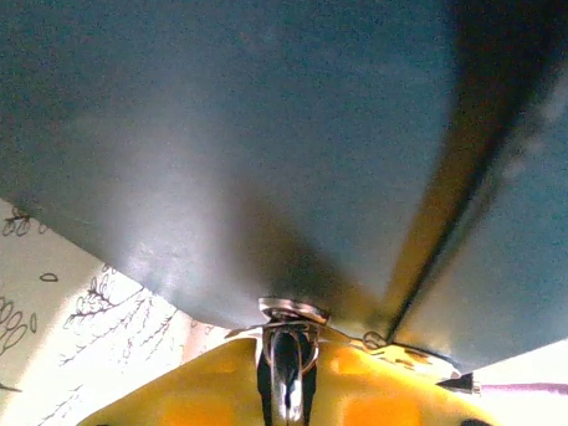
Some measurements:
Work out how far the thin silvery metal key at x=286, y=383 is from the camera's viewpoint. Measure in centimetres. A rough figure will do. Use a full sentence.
The distance from the camera to the thin silvery metal key at x=286, y=383 is 8 centimetres.
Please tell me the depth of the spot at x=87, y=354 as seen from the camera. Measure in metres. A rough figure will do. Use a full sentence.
The spot at x=87, y=354 sits 0.10 metres from the camera.
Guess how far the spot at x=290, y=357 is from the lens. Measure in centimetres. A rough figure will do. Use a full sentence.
The estimated depth of the spot at x=290, y=357 from the camera is 8 centimetres.
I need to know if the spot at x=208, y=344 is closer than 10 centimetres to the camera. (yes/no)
no
